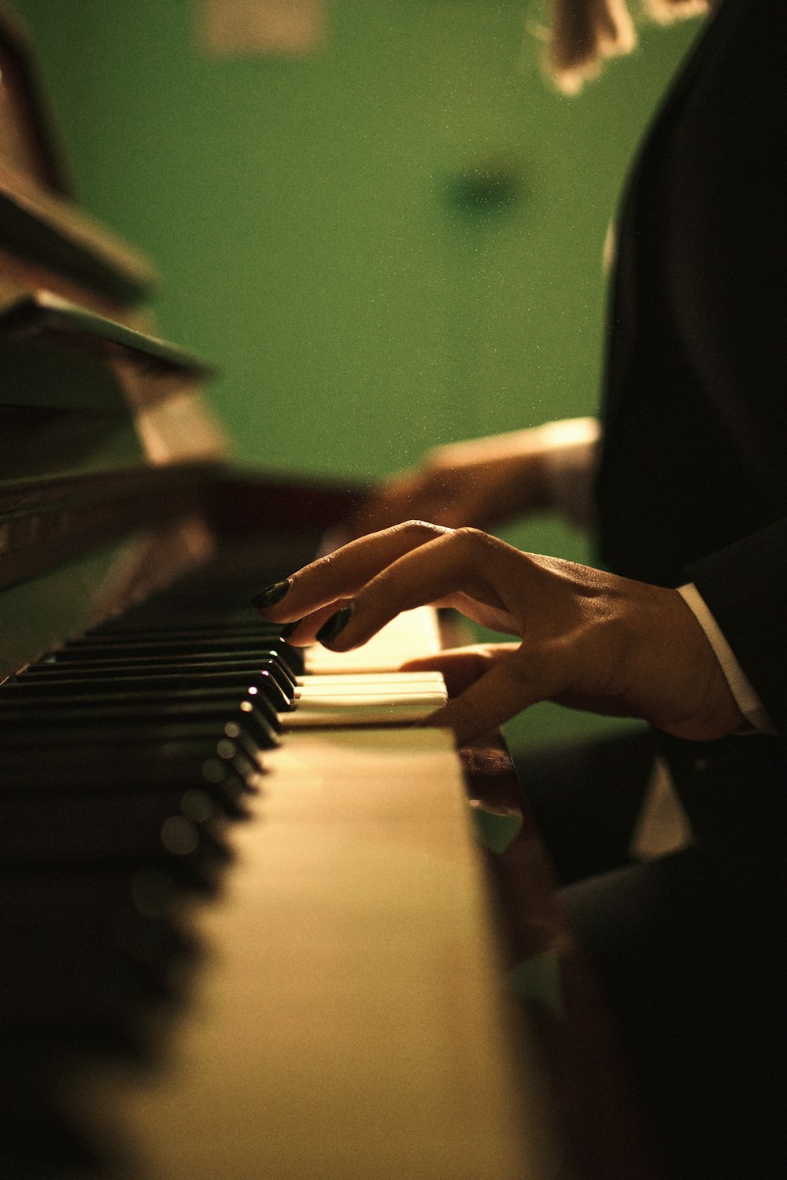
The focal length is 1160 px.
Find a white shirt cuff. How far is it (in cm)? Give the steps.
Position in the image: (728, 662)
Edges: (685, 585), (767, 733)
Size in the image = √((767 - 685)² + (733 - 585)²) = 169 px
Real size ≈ 5.8 cm
Depth = focal length · real size / size in the image = 1160 · 5.8 / 169 = 39.8 cm
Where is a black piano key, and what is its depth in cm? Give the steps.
Position in the image: (165, 667)
Edges: (28, 669), (288, 672)
Size in the image = √((288 - 28)² + (672 - 669)²) = 260 px
Real size ≈ 9.2 cm
Depth = focal length · real size / size in the image = 1160 · 9.2 / 260 = 41.0 cm
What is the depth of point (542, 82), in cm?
40.4
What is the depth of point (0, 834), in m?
0.292
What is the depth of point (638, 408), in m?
0.495
